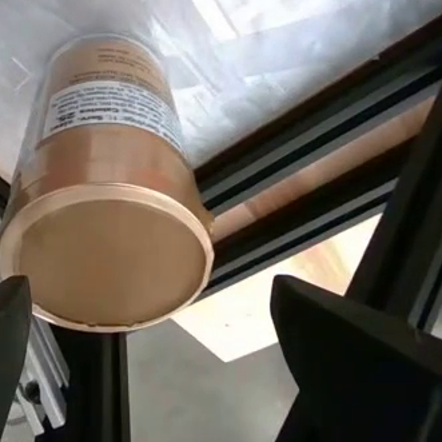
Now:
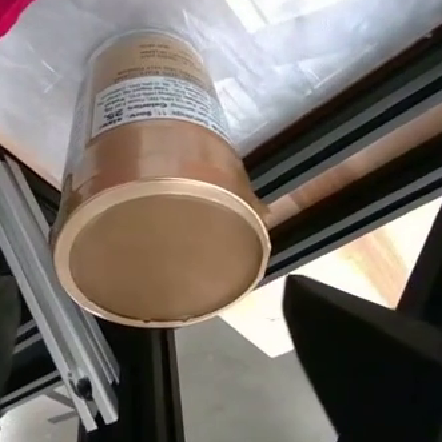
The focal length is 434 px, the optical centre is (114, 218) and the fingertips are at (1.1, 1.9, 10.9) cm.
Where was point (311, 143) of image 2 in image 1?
[264, 156]
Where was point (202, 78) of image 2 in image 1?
[158, 85]
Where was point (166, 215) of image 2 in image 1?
[112, 220]
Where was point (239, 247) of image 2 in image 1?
[184, 255]
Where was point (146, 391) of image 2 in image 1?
[95, 396]
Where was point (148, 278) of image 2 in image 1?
[95, 282]
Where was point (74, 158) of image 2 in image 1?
[24, 158]
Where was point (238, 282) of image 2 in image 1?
[184, 288]
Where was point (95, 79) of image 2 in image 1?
[52, 80]
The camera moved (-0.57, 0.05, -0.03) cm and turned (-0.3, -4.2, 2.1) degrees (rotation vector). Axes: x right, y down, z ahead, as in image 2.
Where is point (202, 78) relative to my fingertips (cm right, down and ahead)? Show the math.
Same point in image 1: (158, 85)
Lens distortion: small
Without the rotation = (158, 85) rotated by (0.3, 4.2, -2.1) degrees = (186, 79)
Shift in x = 186 - 202 = -16 px
Pixels from centre = 186 - 114 = 72 px
Depth = (focal length · move right - pixels from centre · move ahead) / shift = (434 · (-0.57) - 72 · (-0.03)) / (-16) = (-247.38 - (-2.16)) / (-16) = -245.22 / (-16) = 15.3 cm
Right of the camera = (x - centre x) · depth / focal length = (202 - 114) · 15.3 / 434 = 3.1 cm
Down from the camera = (y - centre y) · depth / focal length = (78 - 218) · 15.3 / 434 = -4.9 cm
From the fingertips = (right, down, depth) - fingertips = (3.1, -4.9, 15.3) - (1.1, 1.9, 10.9) = (2.0, -6.8, 4.4) cm
Would the fingertips close on that exact spot? no
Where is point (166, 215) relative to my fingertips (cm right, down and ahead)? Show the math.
Same point in image 1: (112, 220)
Lens distortion: small
Without the rotation = (112, 220) rotated by (0.3, 4.2, -2.1) degrees = (144, 217)
Shift in x = 144 - 166 = -22 px
Pixels from centre = 144 - 114 = 30 px
Depth = (focal length · move right - pixels from centre · move ahead) / shift = (434 · (-0.57) - 30 · (-0.03)) / (-22) = (-247.38 - (-0.9)) / (-22) = -246.48 / (-22) = 11.2 cm
Right of the camera = (x - centre x) · depth / focal length = (166 - 114) · 11.2 / 434 = 1.3 cm
Down from the camera = (y - centre y) · depth / focal length = (215 - 218) · 11.2 / 434 = -0.1 cm
From the fingertips = (right, down, depth) - fingertips = (1.3, -0.1, 11.2) - (1.1, 1.9, 10.9) = (0.2, -2.0, 0.3) cm
Would the fingertips close on that exact spot? maybe
